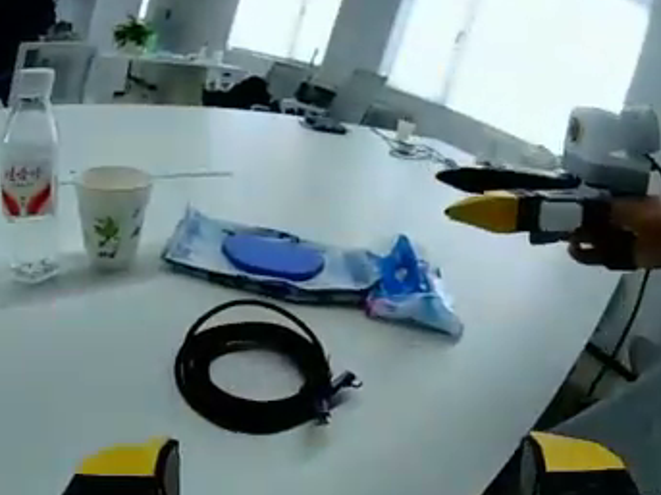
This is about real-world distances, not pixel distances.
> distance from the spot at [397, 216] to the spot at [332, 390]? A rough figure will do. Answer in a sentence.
The estimated distance from the spot at [332, 390] to the spot at [397, 216] is 47 cm.
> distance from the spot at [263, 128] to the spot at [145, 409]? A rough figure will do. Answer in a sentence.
The estimated distance from the spot at [145, 409] to the spot at [263, 128] is 96 cm.
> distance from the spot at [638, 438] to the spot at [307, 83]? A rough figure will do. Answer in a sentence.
The estimated distance from the spot at [307, 83] to the spot at [638, 438] is 296 cm.
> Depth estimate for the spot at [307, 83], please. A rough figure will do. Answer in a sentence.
Measured from the camera, the spot at [307, 83] is 282 cm away.
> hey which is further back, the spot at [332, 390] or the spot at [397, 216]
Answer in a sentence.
Between the spot at [332, 390] and the spot at [397, 216], the object deeper in the scene is the spot at [397, 216].
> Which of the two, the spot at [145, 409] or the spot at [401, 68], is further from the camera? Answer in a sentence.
Ranking the spot at [145, 409] and the spot at [401, 68] by depth, the farther comes out as the spot at [401, 68].
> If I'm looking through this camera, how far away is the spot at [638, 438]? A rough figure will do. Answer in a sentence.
The spot at [638, 438] appears at a camera distance of 19 cm.
